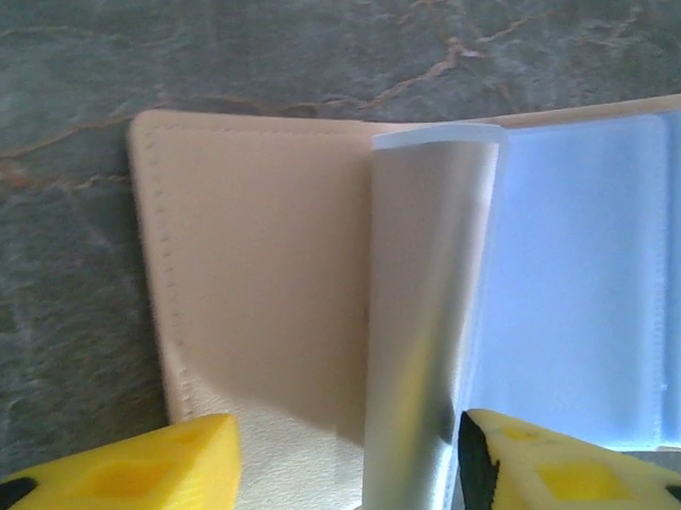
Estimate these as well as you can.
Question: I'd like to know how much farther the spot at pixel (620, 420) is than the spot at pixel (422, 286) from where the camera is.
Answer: 3.7 centimetres

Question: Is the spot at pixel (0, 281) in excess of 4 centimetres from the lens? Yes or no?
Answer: yes

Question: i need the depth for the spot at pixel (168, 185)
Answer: 10.0 centimetres

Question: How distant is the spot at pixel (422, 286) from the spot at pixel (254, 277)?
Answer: 3.9 centimetres

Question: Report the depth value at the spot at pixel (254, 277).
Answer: 11.1 centimetres

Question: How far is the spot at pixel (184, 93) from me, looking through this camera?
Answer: 10.4 centimetres

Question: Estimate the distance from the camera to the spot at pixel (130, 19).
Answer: 9.8 centimetres

